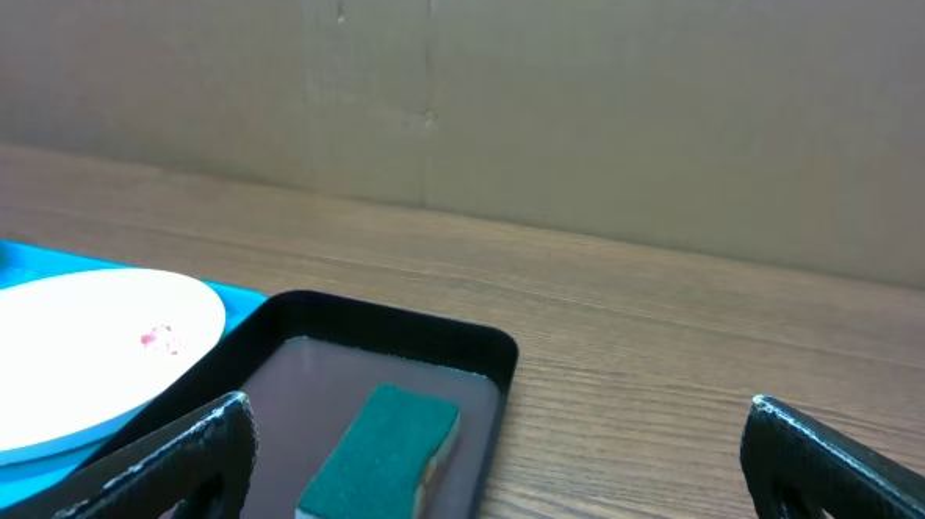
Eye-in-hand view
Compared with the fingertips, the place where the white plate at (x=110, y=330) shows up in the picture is higher.
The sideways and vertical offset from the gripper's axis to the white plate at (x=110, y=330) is 28.8 cm to the left and 14.8 cm down.
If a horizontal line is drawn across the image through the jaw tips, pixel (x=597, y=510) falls below it.
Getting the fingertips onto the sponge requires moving 6.4 cm to the left, 14.8 cm down and 10.8 cm forward.
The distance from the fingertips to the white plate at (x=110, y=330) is 40.1 cm.
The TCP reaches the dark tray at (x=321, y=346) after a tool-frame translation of 13.4 cm to the left, 16.4 cm down and 24.1 cm forward.
